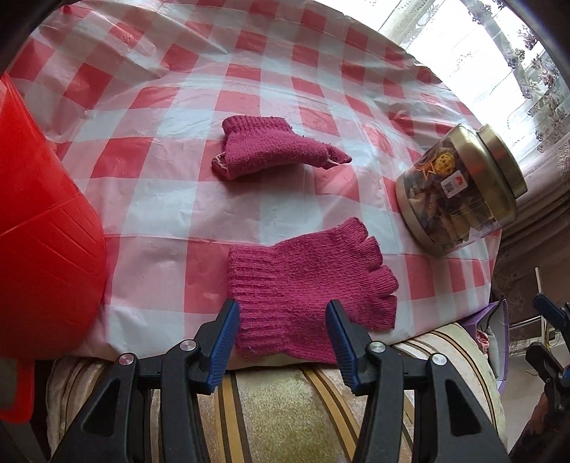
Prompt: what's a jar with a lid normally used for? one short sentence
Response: It's used to store food or small items.

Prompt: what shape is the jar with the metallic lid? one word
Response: cylindrical

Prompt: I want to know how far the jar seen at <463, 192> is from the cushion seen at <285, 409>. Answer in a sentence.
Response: The distance is about 25.2 cm.

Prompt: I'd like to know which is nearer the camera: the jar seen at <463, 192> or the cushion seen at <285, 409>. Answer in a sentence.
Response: The cushion is closest.

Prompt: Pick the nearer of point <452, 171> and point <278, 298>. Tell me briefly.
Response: Point <278, 298>, I think.

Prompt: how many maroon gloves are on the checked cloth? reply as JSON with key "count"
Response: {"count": 2}

